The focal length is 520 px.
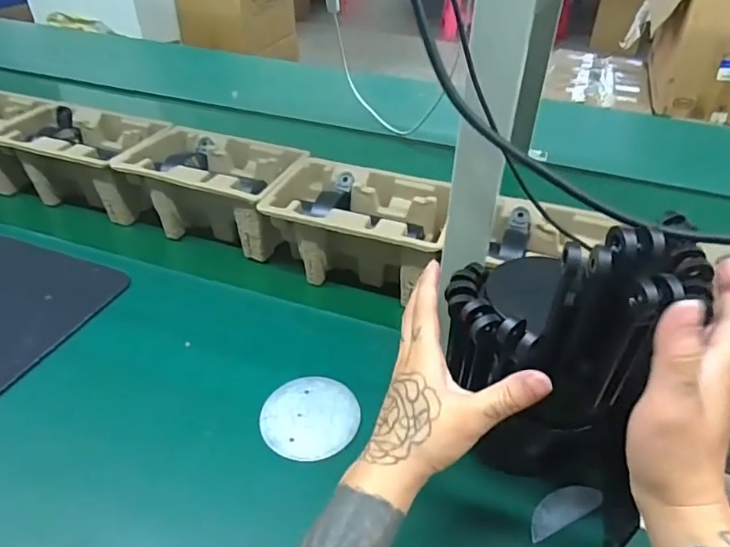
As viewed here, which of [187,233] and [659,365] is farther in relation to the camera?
[187,233]

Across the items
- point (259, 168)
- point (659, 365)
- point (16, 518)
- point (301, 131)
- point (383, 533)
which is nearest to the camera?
point (659, 365)

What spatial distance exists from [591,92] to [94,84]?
1511 millimetres

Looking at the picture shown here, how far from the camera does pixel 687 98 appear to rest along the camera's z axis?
4.998ft

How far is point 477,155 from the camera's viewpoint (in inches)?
15.84

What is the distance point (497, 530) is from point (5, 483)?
16.56 inches

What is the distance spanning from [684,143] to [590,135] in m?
0.211

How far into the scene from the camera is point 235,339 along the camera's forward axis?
59.1 cm

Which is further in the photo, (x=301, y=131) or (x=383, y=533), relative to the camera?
(x=301, y=131)

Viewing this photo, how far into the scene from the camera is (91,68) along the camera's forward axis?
4.780ft

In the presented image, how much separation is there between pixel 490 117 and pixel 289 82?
962 millimetres

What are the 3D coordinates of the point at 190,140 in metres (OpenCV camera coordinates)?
(-0.253, -0.193, 0.765)

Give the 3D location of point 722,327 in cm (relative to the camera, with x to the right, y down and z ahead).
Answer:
(20.5, 3.1, 29.4)

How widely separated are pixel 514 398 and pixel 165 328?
421mm

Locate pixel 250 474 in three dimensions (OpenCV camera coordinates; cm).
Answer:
(-10.5, 18.5, 48.2)

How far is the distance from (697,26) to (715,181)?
0.673 meters

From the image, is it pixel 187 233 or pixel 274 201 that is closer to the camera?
pixel 274 201

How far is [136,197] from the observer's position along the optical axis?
748mm

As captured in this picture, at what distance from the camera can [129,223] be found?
2.554 feet

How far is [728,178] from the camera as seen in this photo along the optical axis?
1.026 metres

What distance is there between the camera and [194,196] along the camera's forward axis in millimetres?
709

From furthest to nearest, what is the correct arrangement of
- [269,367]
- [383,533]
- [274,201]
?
[274,201] → [269,367] → [383,533]

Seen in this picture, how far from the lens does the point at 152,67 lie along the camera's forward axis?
1.421m
